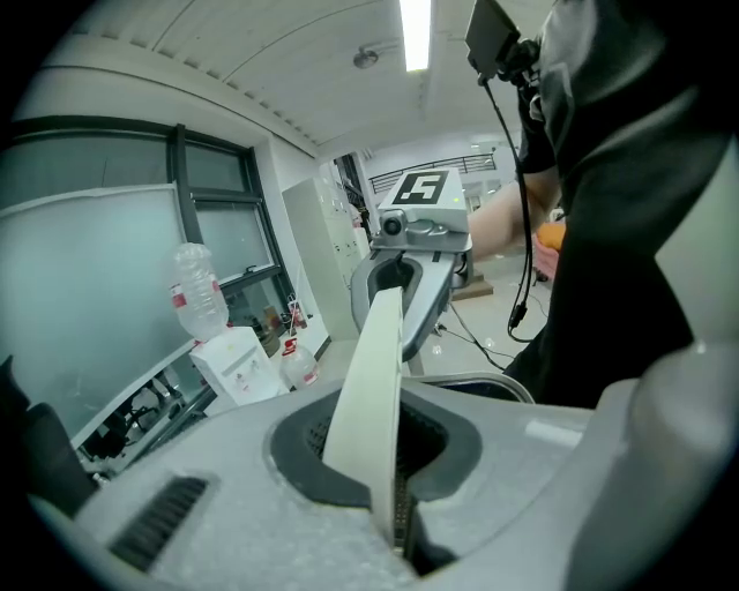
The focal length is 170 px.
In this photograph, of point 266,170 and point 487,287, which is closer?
point 266,170

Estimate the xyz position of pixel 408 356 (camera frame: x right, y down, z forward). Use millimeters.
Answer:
(24, 41, 106)

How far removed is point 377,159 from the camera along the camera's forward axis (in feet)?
20.673

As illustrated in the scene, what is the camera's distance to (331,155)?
253.3 centimetres

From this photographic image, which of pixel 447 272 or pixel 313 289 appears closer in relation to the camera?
pixel 447 272

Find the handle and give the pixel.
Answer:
(371, 381)

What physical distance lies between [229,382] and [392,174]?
8024 mm

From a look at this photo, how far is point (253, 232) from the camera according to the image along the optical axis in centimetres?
165.1

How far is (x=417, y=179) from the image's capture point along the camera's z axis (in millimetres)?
169

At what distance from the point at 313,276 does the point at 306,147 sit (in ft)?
7.113

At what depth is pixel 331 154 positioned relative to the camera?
252.7 cm

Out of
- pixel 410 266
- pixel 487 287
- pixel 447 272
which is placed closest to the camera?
pixel 447 272

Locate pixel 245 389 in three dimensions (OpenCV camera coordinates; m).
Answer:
(-0.653, 0.509, 0.728)

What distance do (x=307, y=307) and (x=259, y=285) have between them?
0.643 m

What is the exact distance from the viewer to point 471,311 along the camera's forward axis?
1.921 m

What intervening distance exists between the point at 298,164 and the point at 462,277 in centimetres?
280.2

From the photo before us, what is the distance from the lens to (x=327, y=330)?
83.07 inches

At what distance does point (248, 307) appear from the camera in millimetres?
1707
